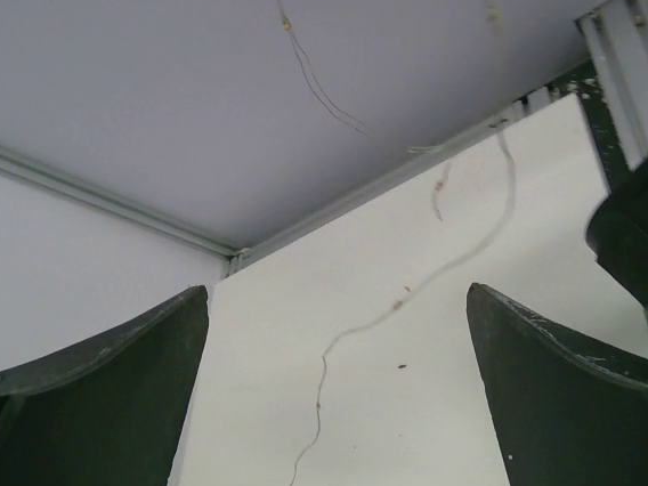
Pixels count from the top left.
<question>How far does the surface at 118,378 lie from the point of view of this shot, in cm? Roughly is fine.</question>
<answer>9</answer>
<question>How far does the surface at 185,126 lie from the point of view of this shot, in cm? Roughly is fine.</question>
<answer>64</answer>
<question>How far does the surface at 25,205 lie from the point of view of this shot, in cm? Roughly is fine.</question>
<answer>74</answer>
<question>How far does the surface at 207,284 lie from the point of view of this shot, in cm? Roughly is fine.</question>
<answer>90</answer>
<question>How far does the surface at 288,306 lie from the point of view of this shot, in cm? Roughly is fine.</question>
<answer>68</answer>
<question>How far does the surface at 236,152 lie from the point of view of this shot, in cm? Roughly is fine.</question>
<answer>68</answer>
